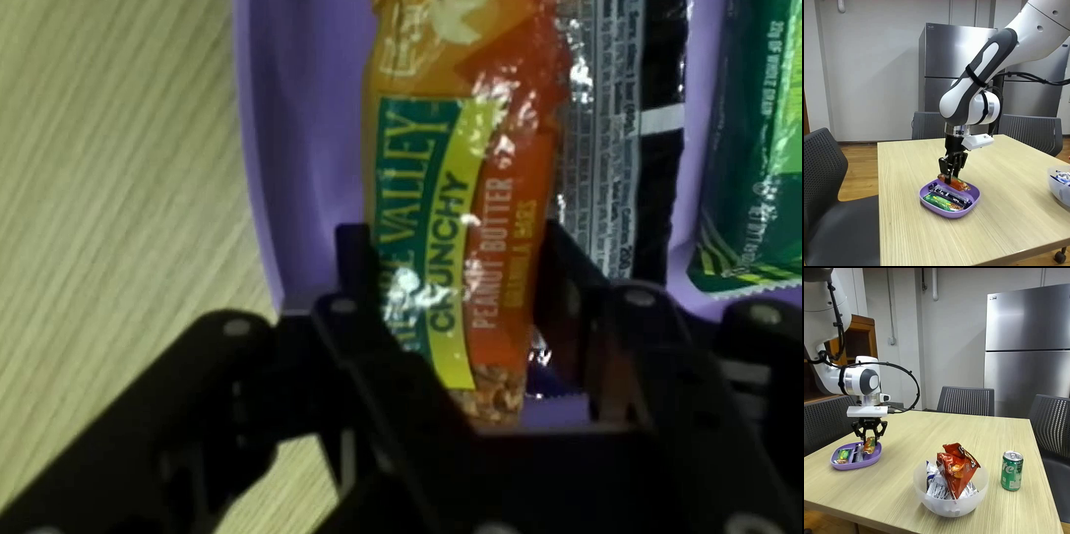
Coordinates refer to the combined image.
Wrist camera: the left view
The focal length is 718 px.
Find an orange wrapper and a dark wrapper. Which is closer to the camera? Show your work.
Orange wrapper: pixel (466, 158), depth ≈ 14.3 cm
Dark wrapper: pixel (611, 70), depth ≈ 17.1 cm
Comparison: 14.3 < 17.1
Closer: orange wrapper
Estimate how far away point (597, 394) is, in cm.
12.6
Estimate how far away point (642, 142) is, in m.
0.178
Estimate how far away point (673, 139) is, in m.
0.181
